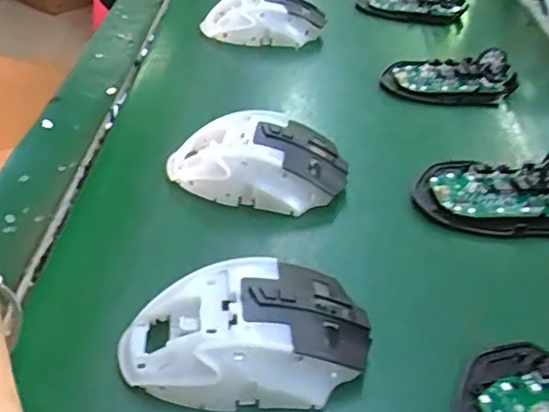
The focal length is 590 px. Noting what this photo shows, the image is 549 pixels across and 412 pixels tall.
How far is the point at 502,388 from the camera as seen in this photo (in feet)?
0.887

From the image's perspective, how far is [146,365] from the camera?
0.268 metres

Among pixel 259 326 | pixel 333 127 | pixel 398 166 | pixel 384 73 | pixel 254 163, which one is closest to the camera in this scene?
pixel 259 326

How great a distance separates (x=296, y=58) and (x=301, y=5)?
5.1 cm

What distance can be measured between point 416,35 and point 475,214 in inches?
11.30

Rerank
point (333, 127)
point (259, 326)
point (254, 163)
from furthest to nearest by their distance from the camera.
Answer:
1. point (333, 127)
2. point (254, 163)
3. point (259, 326)

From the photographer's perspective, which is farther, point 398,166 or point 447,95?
point 447,95

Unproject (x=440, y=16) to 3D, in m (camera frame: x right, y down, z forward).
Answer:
(0.172, -0.197, 0.611)

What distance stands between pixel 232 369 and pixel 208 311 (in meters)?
0.030

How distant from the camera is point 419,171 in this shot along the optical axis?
1.318 ft

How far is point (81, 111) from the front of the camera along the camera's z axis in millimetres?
454

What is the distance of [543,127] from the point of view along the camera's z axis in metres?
0.490

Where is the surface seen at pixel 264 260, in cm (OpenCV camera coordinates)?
(-0.5, 2.7, 28.9)

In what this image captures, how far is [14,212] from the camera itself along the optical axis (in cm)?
35.5

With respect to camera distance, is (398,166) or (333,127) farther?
(333,127)

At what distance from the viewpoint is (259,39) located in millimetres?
538

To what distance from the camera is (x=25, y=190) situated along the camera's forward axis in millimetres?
374

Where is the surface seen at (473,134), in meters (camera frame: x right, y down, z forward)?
(0.152, -0.055, 0.449)

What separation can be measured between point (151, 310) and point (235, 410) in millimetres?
63

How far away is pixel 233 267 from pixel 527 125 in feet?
1.008

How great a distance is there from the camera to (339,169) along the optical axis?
14.85 inches

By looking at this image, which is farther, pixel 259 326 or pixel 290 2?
pixel 290 2

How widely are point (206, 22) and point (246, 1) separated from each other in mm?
43
